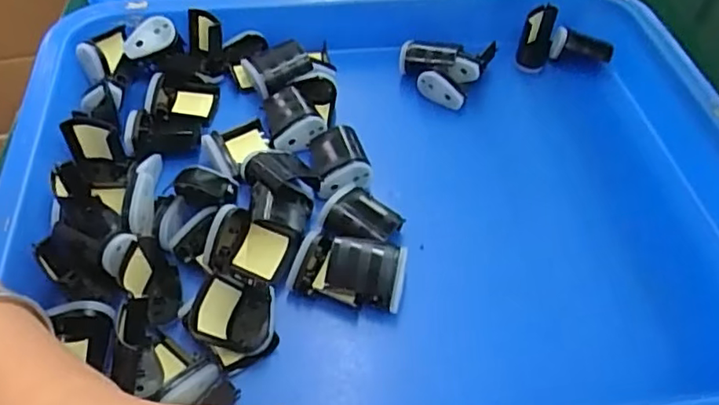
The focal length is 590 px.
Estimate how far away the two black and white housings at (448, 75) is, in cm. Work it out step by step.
Edges: (399, 56), (494, 56)
Actual size ~ 6.8 cm
Size in the image = 494 - 399 = 95 px
Distance = focal length * actual size / size in the image = 590 * 6.8 / 95 = 42.2 cm
